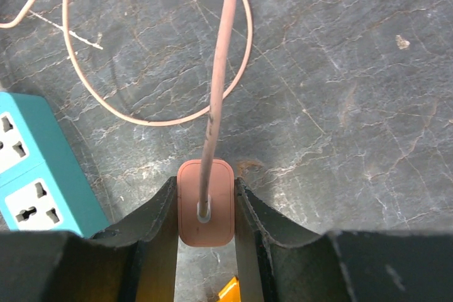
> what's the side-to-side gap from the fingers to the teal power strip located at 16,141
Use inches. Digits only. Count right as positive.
-5.0
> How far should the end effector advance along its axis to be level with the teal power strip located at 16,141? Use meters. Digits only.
0.037
